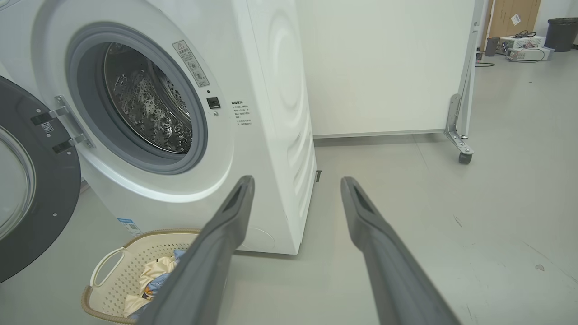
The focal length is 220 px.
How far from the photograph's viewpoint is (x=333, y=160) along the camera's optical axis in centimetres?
103.3

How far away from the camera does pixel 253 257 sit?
0.649 meters

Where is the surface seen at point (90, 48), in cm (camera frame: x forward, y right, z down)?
(39.6, -36.2, -20.5)

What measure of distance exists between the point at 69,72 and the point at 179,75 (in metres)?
0.248

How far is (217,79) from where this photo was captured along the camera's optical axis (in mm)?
365

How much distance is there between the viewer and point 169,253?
2.010 feet

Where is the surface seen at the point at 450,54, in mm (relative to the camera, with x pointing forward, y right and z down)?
(803, 609, -387)

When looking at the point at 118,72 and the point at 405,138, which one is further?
the point at 405,138

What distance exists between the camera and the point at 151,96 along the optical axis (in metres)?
0.739

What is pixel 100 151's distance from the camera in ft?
1.788

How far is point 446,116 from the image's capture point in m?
0.926

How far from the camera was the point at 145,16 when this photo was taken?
1.135 feet

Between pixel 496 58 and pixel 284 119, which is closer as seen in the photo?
pixel 284 119

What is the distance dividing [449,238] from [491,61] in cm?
239.5

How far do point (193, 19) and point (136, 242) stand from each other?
1.881 ft

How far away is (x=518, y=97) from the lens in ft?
4.145

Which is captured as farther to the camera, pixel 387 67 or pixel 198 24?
pixel 387 67

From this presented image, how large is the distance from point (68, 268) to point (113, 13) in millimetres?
812

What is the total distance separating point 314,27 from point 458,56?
0.548m

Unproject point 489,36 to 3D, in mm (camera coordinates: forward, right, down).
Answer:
(2253, 2159, -1302)

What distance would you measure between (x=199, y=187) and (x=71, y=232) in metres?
0.749

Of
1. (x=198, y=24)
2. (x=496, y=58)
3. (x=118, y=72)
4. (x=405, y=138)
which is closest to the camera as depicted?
(x=198, y=24)

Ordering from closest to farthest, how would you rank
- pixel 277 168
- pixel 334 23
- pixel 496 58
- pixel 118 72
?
pixel 277 168
pixel 118 72
pixel 334 23
pixel 496 58
